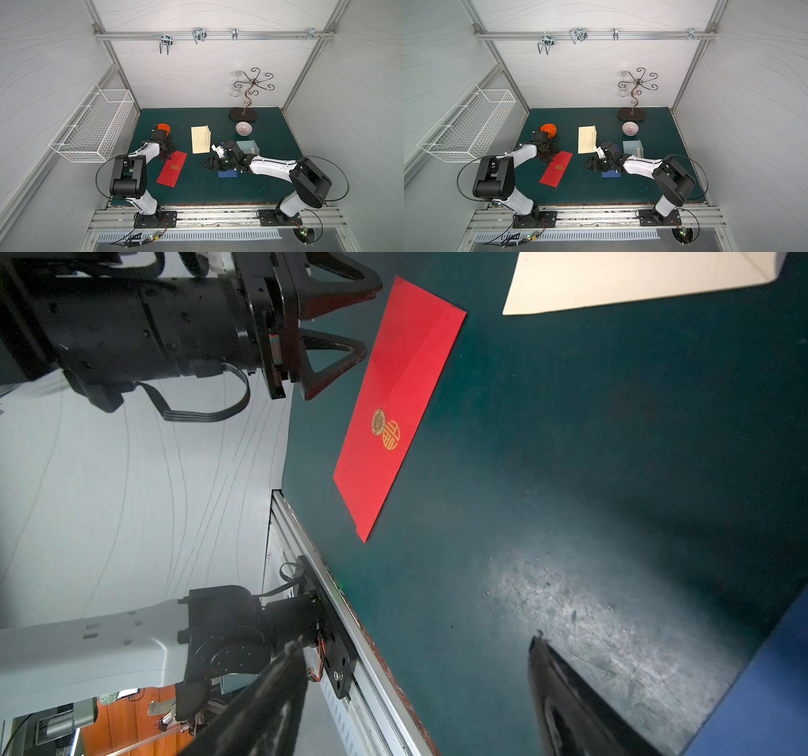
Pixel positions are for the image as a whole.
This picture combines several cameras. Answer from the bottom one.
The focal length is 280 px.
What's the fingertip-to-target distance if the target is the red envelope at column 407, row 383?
0.213 meters
